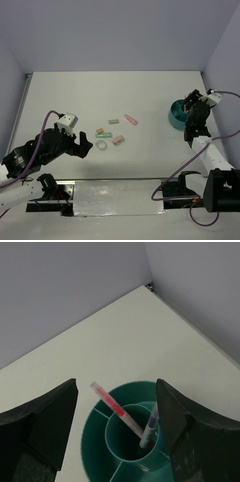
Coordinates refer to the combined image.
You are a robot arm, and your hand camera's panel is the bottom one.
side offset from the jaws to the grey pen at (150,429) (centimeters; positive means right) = +3.4
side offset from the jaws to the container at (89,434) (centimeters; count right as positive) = -4.0
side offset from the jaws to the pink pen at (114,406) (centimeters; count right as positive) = -0.5
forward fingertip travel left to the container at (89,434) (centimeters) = 1.4
